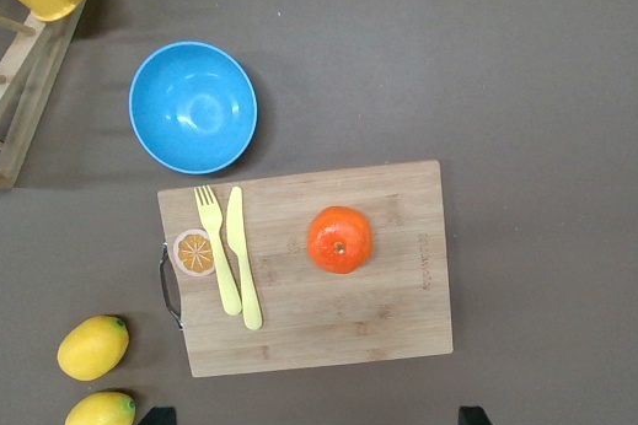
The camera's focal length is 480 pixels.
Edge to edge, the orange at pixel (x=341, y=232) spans 6.8 cm.
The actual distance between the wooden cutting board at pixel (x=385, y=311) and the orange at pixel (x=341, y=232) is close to 13.0 cm.
